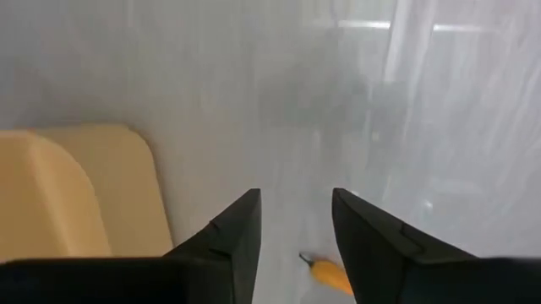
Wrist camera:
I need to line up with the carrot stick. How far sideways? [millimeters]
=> 39 to the right
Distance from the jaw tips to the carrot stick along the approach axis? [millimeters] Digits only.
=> 84
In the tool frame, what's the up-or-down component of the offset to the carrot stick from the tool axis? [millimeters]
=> 119 down
